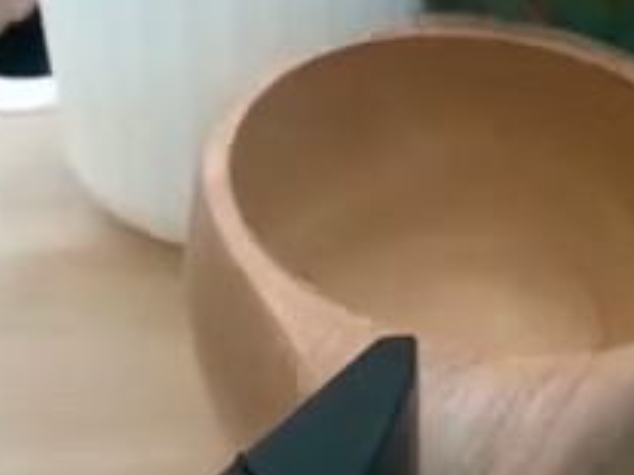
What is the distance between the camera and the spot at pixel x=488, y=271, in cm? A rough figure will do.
20cm.

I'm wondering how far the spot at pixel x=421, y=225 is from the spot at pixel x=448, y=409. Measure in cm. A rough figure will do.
8cm.

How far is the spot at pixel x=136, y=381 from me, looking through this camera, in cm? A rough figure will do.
21cm.

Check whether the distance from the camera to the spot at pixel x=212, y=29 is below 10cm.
No.

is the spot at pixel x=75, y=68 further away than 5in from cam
Yes.

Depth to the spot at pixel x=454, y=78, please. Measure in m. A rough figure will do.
0.19m.

